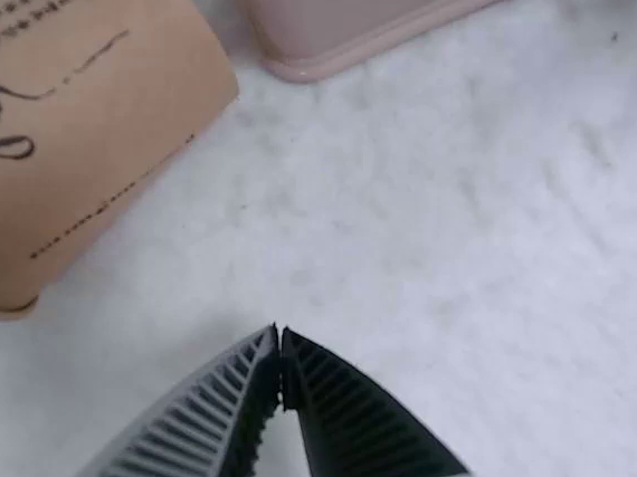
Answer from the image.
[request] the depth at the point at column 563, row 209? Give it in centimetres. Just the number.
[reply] 17.8
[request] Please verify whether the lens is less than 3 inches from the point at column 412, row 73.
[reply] No.
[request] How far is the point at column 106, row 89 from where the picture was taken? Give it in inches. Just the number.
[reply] 5.5
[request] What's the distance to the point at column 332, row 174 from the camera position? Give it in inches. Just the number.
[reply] 7.5
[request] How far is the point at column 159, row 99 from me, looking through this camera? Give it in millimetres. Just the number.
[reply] 146
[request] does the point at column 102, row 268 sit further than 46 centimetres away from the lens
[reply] No.
